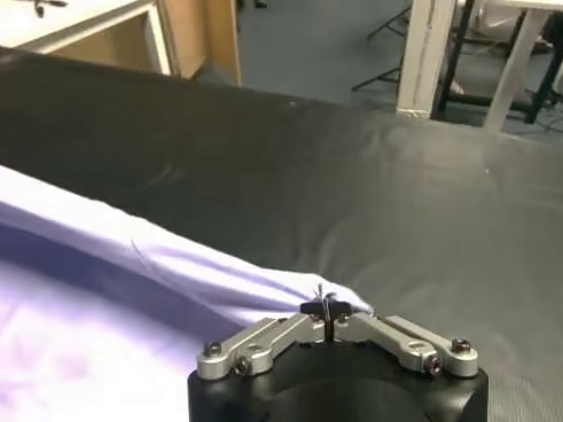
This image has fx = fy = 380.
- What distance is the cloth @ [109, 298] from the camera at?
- 316mm from the camera.
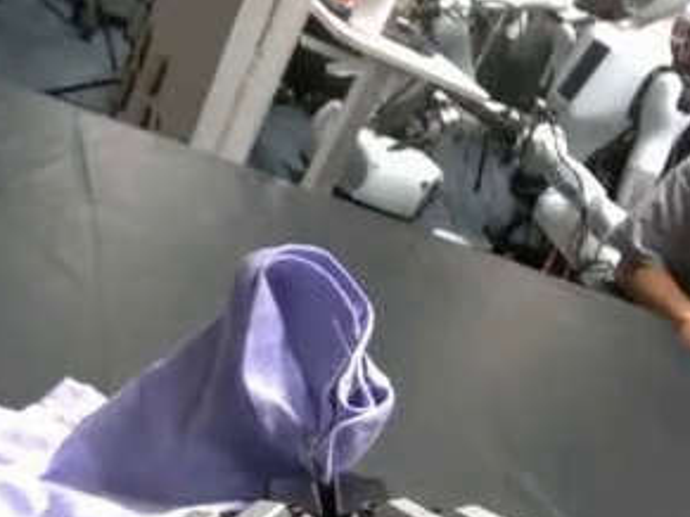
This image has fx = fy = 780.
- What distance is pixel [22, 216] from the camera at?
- 441mm from the camera.
